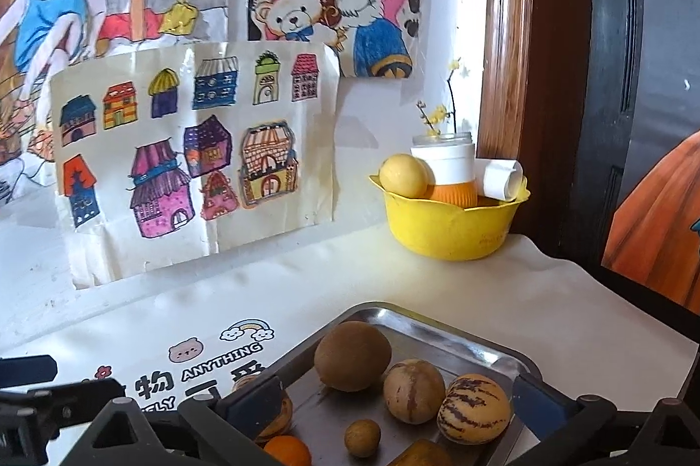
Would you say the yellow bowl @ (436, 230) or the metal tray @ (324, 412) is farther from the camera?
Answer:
The yellow bowl lies farther out.
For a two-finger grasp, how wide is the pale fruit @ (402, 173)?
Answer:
Around 5.8 cm across.
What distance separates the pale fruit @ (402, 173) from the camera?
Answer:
Estimated at 42.7 cm.
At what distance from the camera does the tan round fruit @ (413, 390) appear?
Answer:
The tan round fruit @ (413, 390) sits about 27.0 cm away.
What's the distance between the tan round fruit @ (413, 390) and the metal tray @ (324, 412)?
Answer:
~7.9 cm
